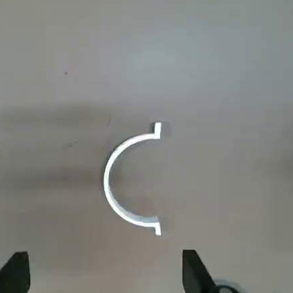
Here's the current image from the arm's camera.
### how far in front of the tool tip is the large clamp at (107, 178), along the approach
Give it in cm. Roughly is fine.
28 cm

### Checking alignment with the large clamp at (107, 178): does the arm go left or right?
Left

